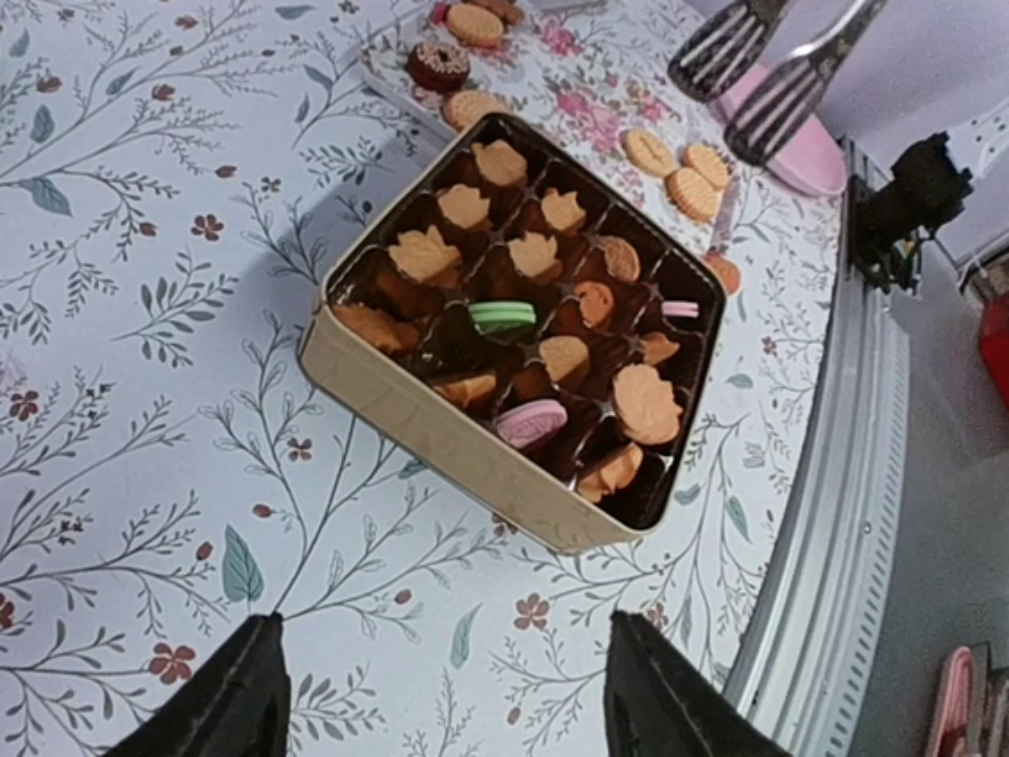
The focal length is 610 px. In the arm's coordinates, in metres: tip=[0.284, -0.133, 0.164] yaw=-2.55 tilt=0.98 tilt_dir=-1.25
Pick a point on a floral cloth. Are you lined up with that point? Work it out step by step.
Floral cloth: pixel (118, 471)
Where the gripper would land, going straight down: (304, 631)
Offset right in the picture ≈ -0.085 m
Offset up in the picture ≈ 0.058 m
Picture right, in the arm's axes = (cos(yaw), sin(yaw)) = (cos(-2.55), sin(-2.55)) = (-0.830, -0.558)
Picture up, in the arm's axes = (-sin(yaw), cos(yaw)) = (0.558, -0.830)
Move = offset right · picture right + offset up · picture up = -0.085 · (-0.830, -0.558) + 0.058 · (0.558, -0.830) = (0.103, -0.001) m
Target = tip + move = (0.284, -0.133) + (0.103, -0.001) = (0.387, -0.134) m
Distance to move = √(0.103² + (-0.001)²) = 0.103 m
Lined up (within 0.02 m)? 0.103 ≥ 0.02, so no
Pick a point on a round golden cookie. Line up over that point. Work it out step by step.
Round golden cookie: pixel (648, 153)
Where the gripper would land, going straight down: (304, 631)
Offset right in the picture ≈ 0.230 m
Offset up in the picture ≈ 0.338 m
Picture right, in the arm's axes = (cos(yaw), sin(yaw)) = (cos(-2.55), sin(-2.55)) = (-0.830, -0.558)
Picture up, in the arm's axes = (-sin(yaw), cos(yaw)) = (0.558, -0.830)
Move = offset right · picture right + offset up · picture up = 0.230 · (-0.830, -0.558) + 0.338 · (0.558, -0.830) = (-0.002, -0.409) m
Target = tip + move = (0.284, -0.133) + (-0.002, -0.409) = (0.282, -0.542) m
Distance to move = √((-0.002)² + (-0.409)²) = 0.409 m
Lined up already (within 0.02 m)? 0.409 ≥ 0.02, so no
